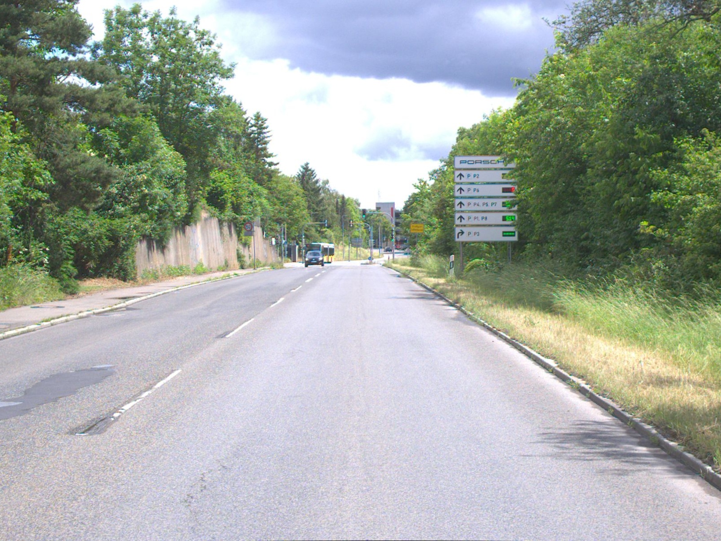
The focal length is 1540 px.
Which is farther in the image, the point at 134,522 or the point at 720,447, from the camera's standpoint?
the point at 720,447

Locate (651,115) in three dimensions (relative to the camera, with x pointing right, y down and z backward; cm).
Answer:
(619, -327, -3276)

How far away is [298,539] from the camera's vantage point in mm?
8034

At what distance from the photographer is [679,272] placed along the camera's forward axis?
28.7m

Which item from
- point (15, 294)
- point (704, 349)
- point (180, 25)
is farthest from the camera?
point (180, 25)

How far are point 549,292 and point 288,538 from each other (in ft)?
93.0

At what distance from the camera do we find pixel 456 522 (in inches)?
338

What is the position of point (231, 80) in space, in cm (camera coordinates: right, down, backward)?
(-633, -923, -7566)

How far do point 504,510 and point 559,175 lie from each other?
35.4 m

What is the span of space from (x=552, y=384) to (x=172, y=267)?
163ft

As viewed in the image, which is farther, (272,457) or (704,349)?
(704,349)

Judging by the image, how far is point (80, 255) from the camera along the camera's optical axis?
46.3 meters

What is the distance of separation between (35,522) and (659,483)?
4.07 m

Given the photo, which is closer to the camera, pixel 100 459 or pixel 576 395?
pixel 100 459

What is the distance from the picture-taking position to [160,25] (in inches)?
2941

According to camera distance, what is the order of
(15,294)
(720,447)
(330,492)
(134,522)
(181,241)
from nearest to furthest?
1. (134,522)
2. (330,492)
3. (720,447)
4. (15,294)
5. (181,241)

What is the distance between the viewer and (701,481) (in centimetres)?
1014

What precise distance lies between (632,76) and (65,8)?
17550mm

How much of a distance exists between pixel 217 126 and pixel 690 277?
5088 cm

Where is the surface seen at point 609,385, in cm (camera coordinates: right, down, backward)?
(246, 113, -1527)

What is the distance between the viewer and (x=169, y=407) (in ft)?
46.4

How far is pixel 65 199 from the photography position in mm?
45050

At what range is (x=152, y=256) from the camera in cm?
6050
